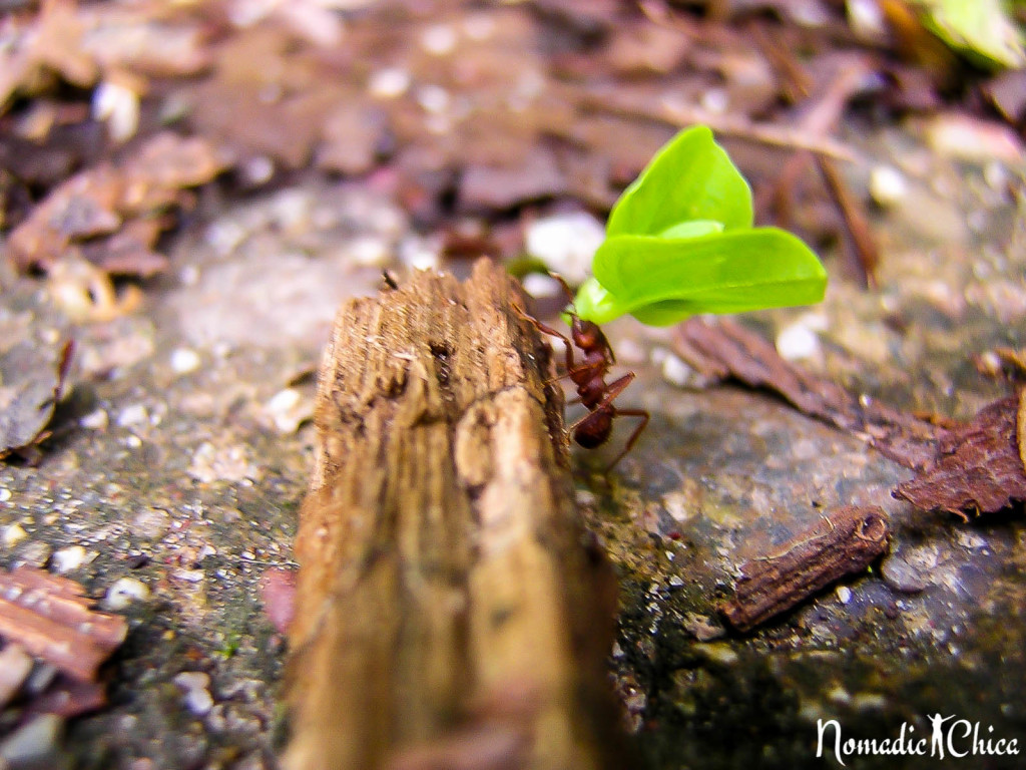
(1) Teleop here, how wide is the green plant shoot so I can set the jaws?
Solution: Roughly 1.2 cm
(2) width of the wood splinter at [809, 564]?
Solution: Roughly 0.3 cm
(3) Taking depth into account, what's the distance between the wooden twig at [719, 124] and the wood splinter at [809, 564]?
Solution: Roughly 4.3 cm
(4) Can you tell how far the small stone at [565, 243] is from the camera?
Solution: Roughly 7.6 cm
(5) wondering how long the wooden twig at [719, 124] is
Solution: Roughly 2.5 cm
